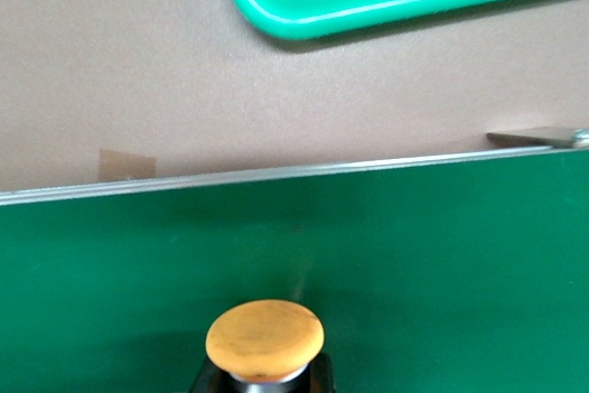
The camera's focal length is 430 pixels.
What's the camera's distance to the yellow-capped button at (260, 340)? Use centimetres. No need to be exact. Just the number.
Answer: 14
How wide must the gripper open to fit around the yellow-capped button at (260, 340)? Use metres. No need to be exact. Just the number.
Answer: 0.04
